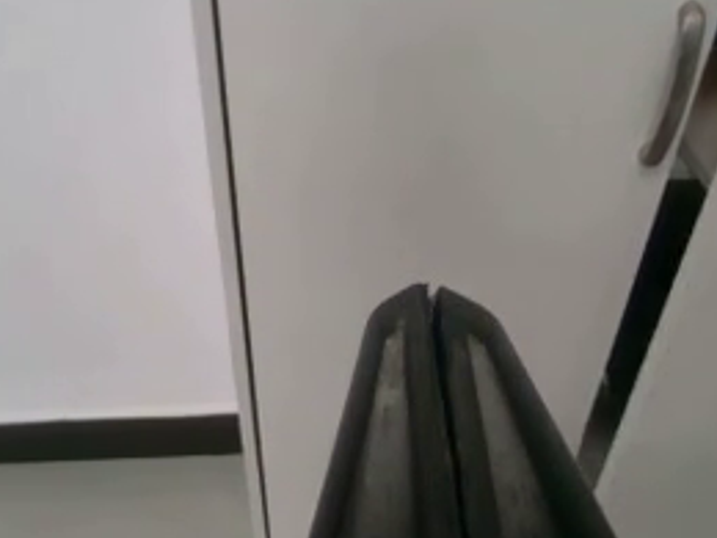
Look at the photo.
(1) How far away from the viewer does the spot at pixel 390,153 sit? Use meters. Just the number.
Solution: 0.459
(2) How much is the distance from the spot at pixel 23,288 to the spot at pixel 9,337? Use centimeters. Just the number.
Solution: 7.1
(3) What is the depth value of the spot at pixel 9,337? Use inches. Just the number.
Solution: 35.7
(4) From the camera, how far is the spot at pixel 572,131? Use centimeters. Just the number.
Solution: 46.4
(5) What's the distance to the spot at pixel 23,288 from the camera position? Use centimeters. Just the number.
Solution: 86.6
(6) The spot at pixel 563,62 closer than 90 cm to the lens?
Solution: Yes
